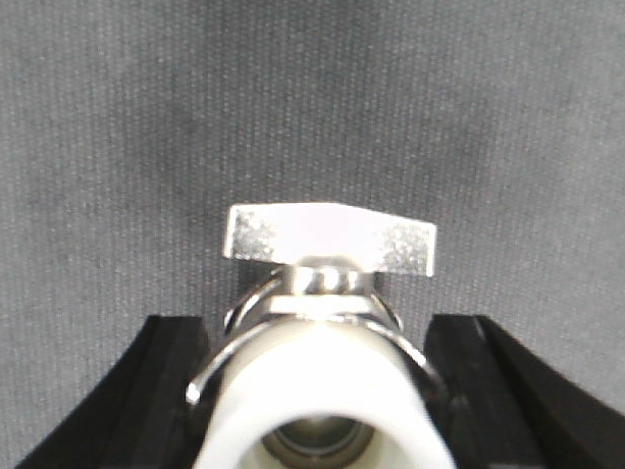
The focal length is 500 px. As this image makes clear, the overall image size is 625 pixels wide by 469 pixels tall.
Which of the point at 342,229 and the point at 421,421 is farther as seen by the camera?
the point at 342,229

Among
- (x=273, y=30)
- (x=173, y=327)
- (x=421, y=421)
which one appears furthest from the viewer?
(x=273, y=30)

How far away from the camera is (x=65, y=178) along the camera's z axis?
16.6 centimetres

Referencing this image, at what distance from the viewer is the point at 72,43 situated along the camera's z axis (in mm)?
155

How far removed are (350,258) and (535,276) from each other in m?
0.102

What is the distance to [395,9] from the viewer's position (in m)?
0.157

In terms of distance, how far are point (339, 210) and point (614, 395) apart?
15.4cm

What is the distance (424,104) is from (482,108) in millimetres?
19

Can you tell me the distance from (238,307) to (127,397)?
0.160 ft

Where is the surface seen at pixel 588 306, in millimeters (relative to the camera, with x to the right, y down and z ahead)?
(100, 26, 185)

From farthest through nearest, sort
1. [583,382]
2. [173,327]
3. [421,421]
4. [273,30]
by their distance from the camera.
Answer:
[583,382] → [273,30] → [173,327] → [421,421]

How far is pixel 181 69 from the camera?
6.24 inches

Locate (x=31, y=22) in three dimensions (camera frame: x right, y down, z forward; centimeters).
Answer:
(-8.6, -6.5, 15.3)

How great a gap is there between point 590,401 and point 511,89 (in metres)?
0.116

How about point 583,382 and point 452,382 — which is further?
point 583,382

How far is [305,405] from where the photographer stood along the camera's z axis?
0.265ft

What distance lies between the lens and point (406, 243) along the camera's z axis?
0.376 feet

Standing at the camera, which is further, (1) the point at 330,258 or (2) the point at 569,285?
(2) the point at 569,285

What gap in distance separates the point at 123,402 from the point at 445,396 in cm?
5.5

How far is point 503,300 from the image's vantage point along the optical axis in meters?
0.184

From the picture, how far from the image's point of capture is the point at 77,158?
165mm

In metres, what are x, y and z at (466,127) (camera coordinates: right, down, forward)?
(0.051, -0.036, 0.167)

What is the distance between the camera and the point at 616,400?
19.6 cm
